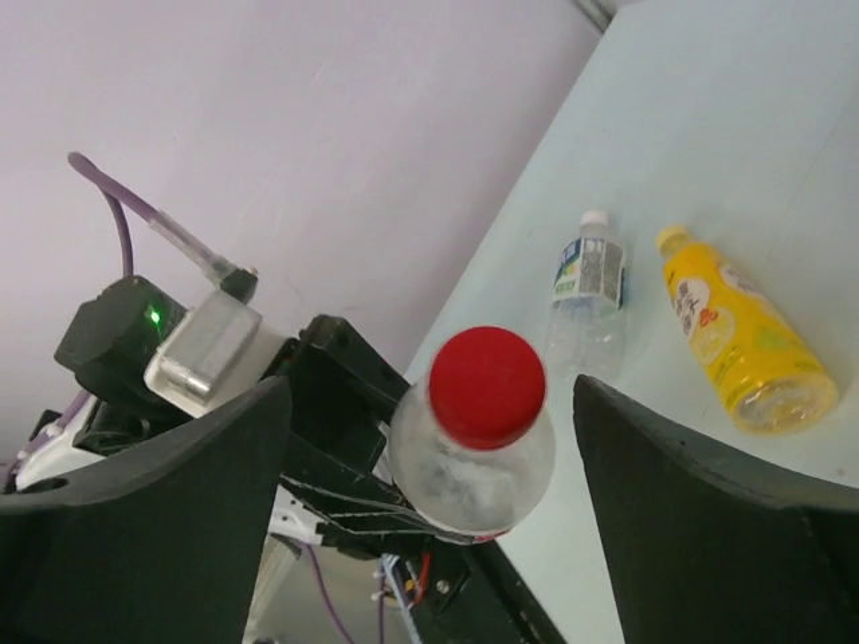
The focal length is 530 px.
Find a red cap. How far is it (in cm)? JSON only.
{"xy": [487, 379], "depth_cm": 15.4}
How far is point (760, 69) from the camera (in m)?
0.537
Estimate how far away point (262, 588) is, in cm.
97.1
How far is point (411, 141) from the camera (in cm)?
80.3
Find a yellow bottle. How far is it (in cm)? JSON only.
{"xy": [773, 388], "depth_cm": 34.6}
